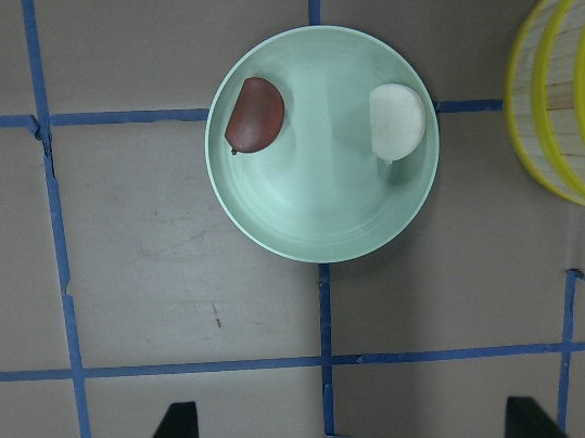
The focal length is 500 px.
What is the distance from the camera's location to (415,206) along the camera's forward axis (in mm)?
435

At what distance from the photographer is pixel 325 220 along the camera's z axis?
455mm

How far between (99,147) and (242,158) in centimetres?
12.6

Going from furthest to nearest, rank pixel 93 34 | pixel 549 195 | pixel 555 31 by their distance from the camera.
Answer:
1. pixel 549 195
2. pixel 93 34
3. pixel 555 31

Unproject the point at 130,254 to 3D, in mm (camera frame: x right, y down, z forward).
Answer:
(-148, 32, 464)

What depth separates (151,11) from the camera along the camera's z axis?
42.8 cm

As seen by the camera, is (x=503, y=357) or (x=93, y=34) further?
(x=503, y=357)

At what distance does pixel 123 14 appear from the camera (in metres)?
0.428

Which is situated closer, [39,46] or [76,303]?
[39,46]

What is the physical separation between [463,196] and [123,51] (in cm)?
32.5

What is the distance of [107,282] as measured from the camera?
469 mm

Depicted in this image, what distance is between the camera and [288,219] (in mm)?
453

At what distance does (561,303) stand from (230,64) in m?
0.383

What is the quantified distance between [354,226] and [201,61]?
0.195 meters

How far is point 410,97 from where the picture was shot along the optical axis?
0.411 meters

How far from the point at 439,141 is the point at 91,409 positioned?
41.2 cm

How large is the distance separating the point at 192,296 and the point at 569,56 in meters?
0.362

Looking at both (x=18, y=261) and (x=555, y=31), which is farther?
(x=18, y=261)

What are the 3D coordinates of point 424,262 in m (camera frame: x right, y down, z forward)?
(0.125, 0.041, 0.470)

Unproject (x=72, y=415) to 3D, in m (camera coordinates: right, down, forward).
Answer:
(-0.215, 0.192, 0.492)

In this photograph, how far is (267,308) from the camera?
476 millimetres

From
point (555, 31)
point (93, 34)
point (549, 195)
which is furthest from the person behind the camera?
point (549, 195)

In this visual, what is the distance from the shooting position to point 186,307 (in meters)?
0.474
